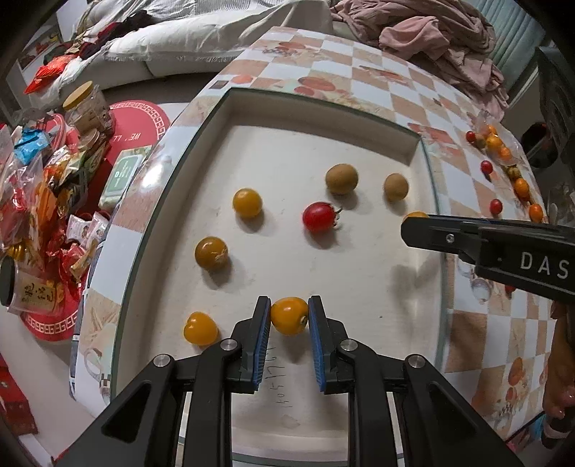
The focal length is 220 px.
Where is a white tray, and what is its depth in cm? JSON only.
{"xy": [287, 151], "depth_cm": 19.3}
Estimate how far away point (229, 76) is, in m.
0.240
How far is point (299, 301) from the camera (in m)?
0.117
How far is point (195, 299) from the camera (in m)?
0.141
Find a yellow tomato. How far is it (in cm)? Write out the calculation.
Location: (289, 315)
Opposite edges: (289, 296), (289, 336)
Apparent size = 336 - 296 = 40 px
Actual size ≈ 2.2 cm
Depth = focal length × actual size / apparent size = 220 × 2.2 / 40 = 12.1 cm
